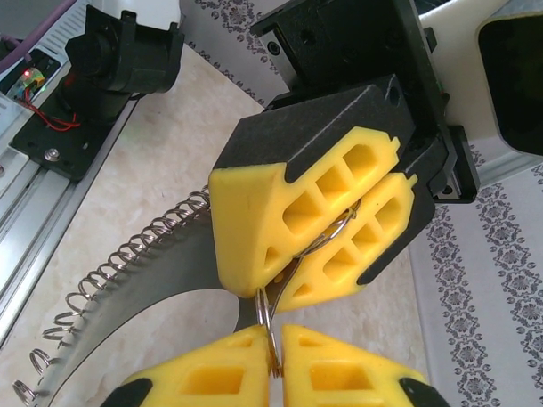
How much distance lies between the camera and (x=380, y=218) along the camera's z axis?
11.6 centimetres

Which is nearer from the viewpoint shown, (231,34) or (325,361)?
(325,361)

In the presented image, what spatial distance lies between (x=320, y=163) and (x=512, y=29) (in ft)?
0.196

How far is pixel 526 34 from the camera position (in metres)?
0.087

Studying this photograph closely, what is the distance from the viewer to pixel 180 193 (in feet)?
1.507

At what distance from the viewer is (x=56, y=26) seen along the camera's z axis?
43.7 centimetres

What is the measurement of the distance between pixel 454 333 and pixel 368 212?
0.781 meters

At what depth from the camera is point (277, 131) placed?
0.108m

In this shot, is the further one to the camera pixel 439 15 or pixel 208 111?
pixel 208 111

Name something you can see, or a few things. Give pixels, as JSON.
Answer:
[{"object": "wide grey band", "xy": [142, 294]}]

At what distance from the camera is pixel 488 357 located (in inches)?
26.45

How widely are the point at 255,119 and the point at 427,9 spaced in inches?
3.29

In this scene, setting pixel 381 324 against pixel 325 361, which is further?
pixel 381 324

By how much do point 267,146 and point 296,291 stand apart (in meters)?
0.045

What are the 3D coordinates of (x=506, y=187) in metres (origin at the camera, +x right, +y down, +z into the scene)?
(0.558, -0.038, 0.817)

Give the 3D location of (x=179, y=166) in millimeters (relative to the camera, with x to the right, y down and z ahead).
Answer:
(-125, -49, 477)

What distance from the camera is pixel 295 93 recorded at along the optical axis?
5.41 inches

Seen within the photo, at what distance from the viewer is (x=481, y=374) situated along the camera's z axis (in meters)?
0.666
